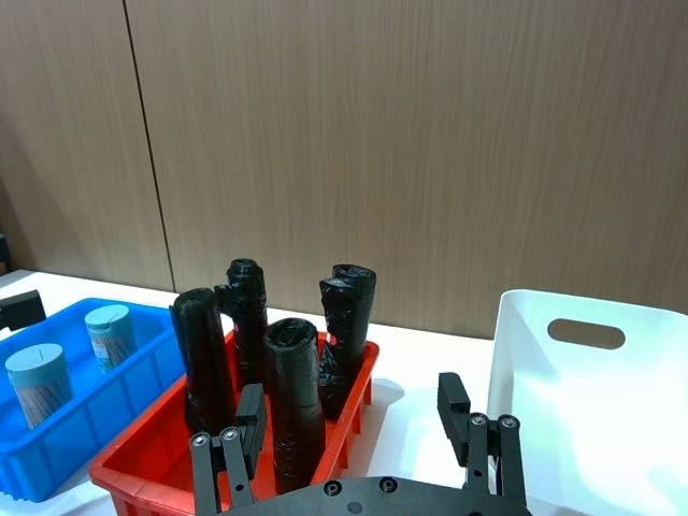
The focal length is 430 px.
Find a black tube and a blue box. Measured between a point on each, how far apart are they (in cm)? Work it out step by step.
Black tube: pixel (209, 407), depth ≈ 39.4 cm
Blue box: pixel (39, 457), depth ≈ 35.7 cm
Offset across the image ≈ 13.7 cm
Depth offset = 39.4 - 35.7 = 3.7 cm
Total distance = sqrt(offset across the image^2 + depth offset^2) = sqrt(13.7^2 + 3.7^2) = 14.2 cm
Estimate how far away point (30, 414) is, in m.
0.433
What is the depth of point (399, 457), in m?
0.417
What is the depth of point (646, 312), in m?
0.453
